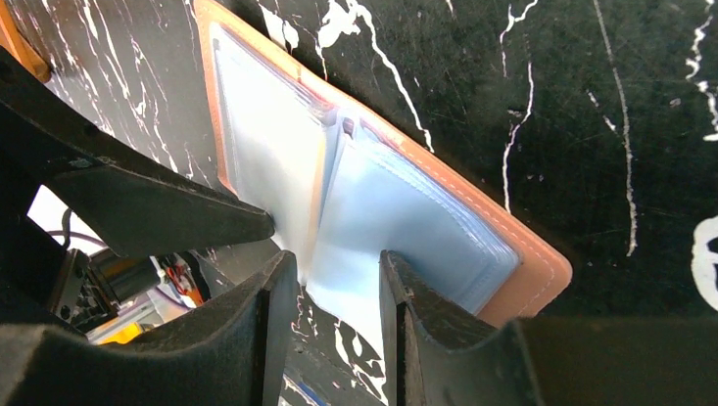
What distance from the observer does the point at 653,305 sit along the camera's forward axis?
0.095m

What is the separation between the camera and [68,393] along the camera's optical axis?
0.037 meters

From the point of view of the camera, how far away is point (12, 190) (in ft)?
0.491

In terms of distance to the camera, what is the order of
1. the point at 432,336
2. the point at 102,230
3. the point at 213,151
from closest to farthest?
the point at 432,336 → the point at 102,230 → the point at 213,151

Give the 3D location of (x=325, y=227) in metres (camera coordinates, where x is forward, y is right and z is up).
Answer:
(0.166, -0.013, -0.010)

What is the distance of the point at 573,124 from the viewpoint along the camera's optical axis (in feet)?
0.295

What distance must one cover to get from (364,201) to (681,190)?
8.7cm

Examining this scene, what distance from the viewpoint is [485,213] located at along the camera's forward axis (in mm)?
114

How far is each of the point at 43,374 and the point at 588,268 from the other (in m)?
0.107

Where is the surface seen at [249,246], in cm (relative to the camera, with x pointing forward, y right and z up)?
(26.1, -6.8, -2.7)

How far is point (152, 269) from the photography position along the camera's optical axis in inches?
17.25

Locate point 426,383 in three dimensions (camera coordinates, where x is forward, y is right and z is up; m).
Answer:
(0.063, 0.010, -0.027)

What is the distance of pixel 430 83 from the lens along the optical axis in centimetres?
11.2

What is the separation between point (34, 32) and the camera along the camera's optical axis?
43.4cm

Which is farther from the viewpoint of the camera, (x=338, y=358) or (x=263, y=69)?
(x=338, y=358)

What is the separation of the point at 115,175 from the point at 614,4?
0.164m

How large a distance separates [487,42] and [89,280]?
429 millimetres

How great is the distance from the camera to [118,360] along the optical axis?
42 millimetres

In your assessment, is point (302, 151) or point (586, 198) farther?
point (302, 151)

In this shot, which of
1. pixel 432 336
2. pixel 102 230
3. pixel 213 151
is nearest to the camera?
pixel 432 336

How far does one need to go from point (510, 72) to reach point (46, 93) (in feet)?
0.517

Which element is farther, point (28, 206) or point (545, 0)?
point (28, 206)

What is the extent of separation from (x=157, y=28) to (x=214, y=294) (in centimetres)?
26.6
